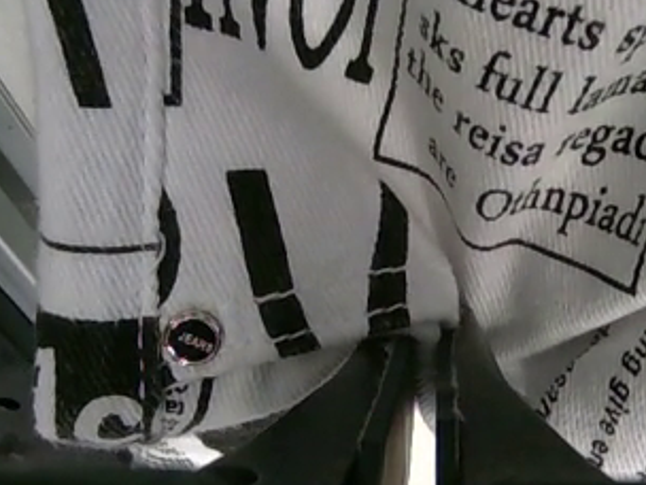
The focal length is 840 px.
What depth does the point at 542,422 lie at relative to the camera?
0.078m

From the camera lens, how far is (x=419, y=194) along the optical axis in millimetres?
128

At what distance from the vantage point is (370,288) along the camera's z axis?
4.86 inches

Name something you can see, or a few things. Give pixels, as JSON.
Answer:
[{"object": "cloth", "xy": [596, 1]}, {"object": "metal rivet", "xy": [192, 339]}]

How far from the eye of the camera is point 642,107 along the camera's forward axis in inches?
4.78

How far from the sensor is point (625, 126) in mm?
123

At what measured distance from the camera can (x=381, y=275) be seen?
0.406ft
